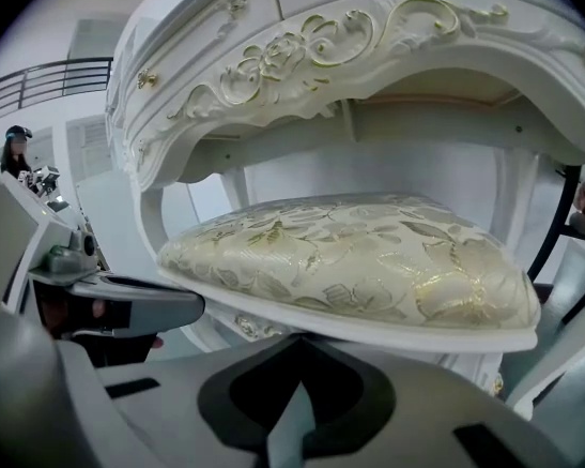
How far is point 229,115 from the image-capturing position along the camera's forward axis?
0.446ft

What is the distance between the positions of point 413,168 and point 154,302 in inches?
20.08

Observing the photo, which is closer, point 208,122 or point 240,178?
point 208,122

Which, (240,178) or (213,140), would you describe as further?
(240,178)

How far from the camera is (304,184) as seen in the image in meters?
0.48

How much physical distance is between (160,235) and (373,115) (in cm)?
60.5

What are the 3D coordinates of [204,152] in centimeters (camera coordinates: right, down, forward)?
(-29.1, -27.5, 48.2)

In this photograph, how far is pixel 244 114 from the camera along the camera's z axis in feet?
0.43

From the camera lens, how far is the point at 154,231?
357 millimetres

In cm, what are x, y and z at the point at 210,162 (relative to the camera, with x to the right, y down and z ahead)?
(-28.5, -25.3, 51.4)

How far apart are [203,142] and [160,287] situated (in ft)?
1.66

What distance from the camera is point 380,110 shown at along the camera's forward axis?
0.961 feet

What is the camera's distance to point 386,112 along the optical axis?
0.29 m

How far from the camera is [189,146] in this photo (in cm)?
20.5

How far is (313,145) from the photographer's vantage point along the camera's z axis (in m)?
0.41

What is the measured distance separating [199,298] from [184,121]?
0.20 meters

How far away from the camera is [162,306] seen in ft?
0.31

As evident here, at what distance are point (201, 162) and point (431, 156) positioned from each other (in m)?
0.65

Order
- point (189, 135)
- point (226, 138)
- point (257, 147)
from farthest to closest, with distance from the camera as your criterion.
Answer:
point (257, 147) > point (226, 138) > point (189, 135)

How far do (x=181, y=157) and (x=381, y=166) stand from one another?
0.42 m

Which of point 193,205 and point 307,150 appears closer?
point 307,150

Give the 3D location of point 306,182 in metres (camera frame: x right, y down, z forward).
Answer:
(0.041, -0.154, 0.474)

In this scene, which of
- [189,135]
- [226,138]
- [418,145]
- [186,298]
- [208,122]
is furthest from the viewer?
[226,138]
